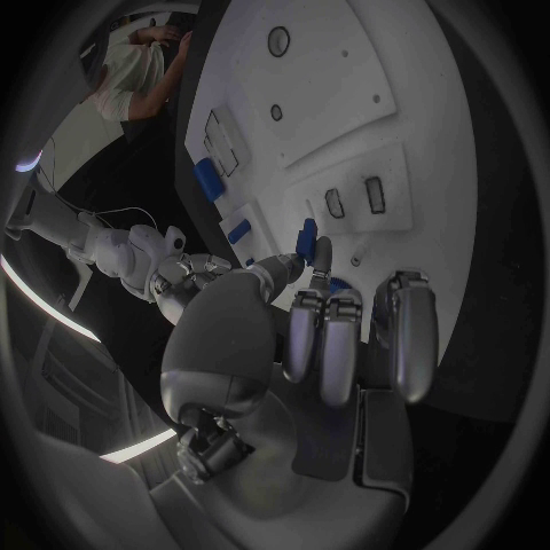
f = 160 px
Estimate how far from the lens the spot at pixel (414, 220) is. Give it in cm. Somewhere near 8.8 centimeters.
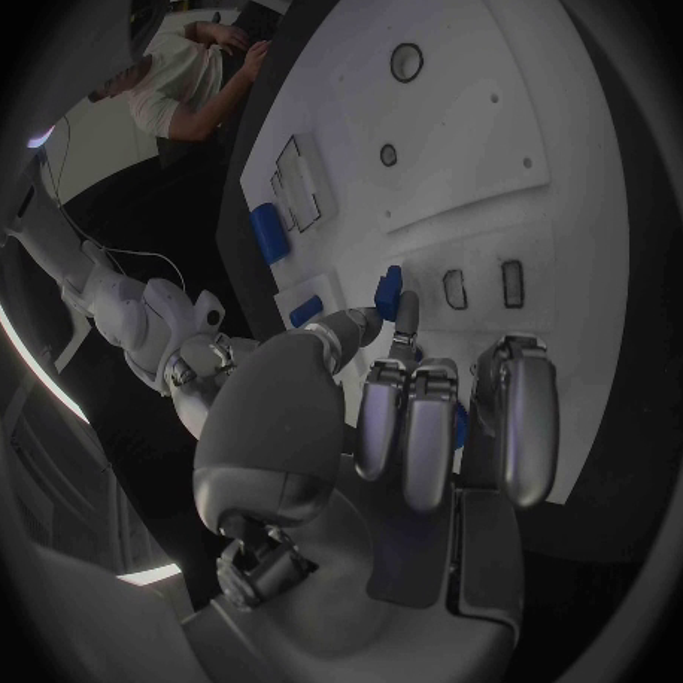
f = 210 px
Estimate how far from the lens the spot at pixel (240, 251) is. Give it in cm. Somewhere near 38.0 centimeters.
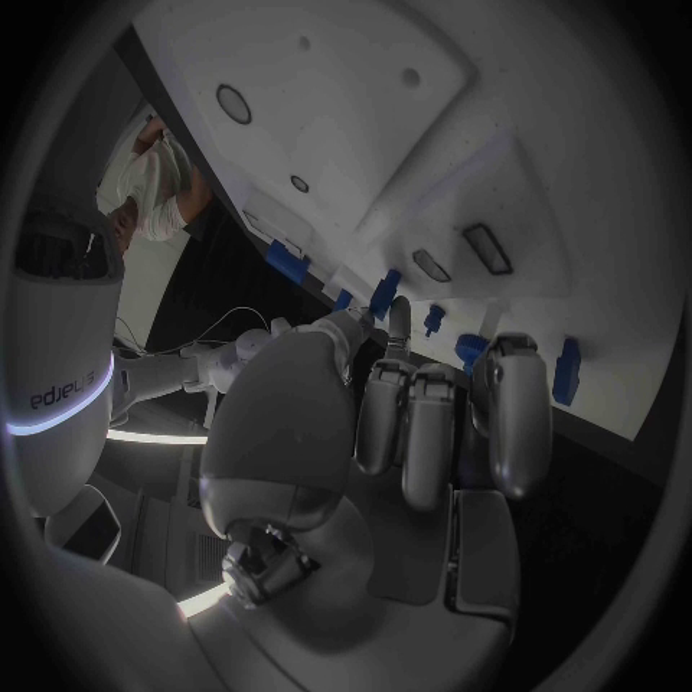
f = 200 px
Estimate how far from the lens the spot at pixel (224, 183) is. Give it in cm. Somewhere near 16.7 centimeters.
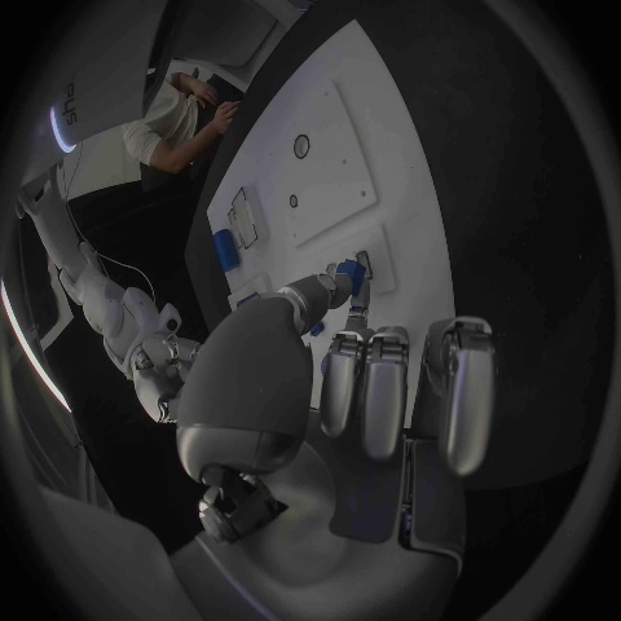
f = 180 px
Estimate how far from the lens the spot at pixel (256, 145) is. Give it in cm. Somewhere near 19.7 centimeters.
